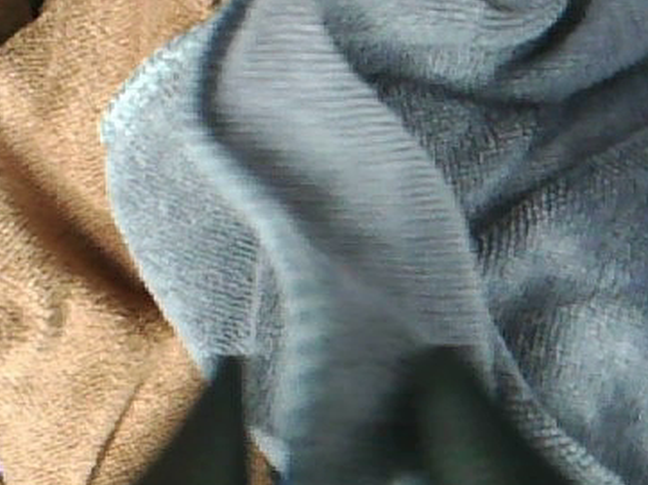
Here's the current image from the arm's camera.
Seen from the camera, the surface at (575, 312) lies at a depth of 16.4 cm.
By my estimate, the surface at (486, 145) is 16.6 cm from the camera.
With the surface at (165, 63) set to zero depth, the surface at (63, 4) sits at 2.3 cm.
The surface at (625, 426) lies at roughly 16.0 cm from the camera.
From the viewpoint of this photo, the surface at (602, 455) is 15.9 cm away.
Relative to the camera, the surface at (127, 267) sits at a depth of 19.1 cm.
The vector from the surface at (602, 455) to the surface at (63, 4) has a length of 13.3 cm.
